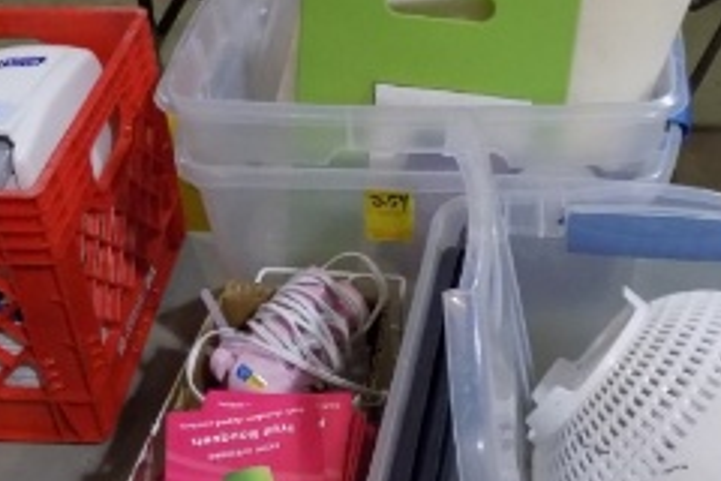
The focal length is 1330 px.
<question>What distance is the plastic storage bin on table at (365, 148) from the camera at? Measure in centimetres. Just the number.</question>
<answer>113.7</answer>
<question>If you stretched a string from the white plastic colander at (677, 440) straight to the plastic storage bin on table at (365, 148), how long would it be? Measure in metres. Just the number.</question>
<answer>0.420</answer>
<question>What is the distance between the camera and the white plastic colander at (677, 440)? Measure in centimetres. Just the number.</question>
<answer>85.3</answer>
